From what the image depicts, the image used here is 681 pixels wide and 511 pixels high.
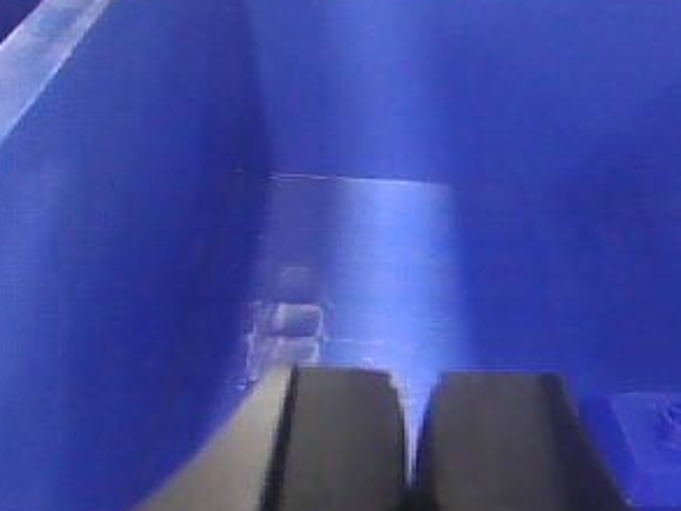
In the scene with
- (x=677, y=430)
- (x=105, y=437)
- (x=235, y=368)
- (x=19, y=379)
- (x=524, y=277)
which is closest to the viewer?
(x=19, y=379)

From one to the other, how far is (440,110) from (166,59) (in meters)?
0.217

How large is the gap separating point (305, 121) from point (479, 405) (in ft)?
1.614

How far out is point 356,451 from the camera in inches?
4.26

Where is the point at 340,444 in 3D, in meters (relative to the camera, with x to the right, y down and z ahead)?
(0.000, 0.018, 0.109)

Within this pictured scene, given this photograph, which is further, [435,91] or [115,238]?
[435,91]

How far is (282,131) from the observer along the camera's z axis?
598 mm

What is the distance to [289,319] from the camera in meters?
0.488

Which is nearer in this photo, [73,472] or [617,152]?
[73,472]

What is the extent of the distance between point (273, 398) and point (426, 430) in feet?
0.051

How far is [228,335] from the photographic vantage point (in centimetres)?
47.6

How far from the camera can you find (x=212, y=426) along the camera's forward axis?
1.390ft

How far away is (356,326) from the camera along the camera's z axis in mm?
486

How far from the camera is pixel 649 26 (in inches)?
22.18

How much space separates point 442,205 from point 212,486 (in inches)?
19.59

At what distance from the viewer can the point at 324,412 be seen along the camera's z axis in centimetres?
11.6

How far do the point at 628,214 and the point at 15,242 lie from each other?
1.305ft

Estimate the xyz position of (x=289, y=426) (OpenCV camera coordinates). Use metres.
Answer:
(-0.005, 0.017, 0.113)

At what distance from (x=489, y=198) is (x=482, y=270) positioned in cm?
7.6

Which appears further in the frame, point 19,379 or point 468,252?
point 468,252

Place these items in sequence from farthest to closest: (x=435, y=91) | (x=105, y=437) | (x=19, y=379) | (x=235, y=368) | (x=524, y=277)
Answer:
1. (x=435, y=91)
2. (x=524, y=277)
3. (x=235, y=368)
4. (x=105, y=437)
5. (x=19, y=379)

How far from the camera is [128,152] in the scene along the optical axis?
35.6cm

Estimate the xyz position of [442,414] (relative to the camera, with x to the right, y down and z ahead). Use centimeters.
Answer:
(1.0, 1.5, 10.9)
